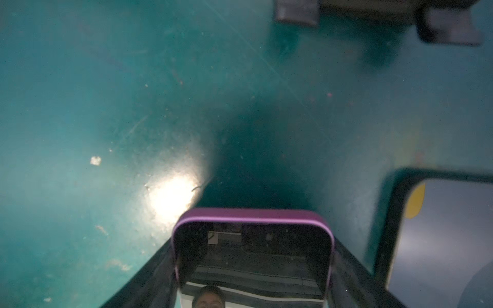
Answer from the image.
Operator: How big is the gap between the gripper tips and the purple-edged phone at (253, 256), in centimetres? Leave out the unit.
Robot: 1.3
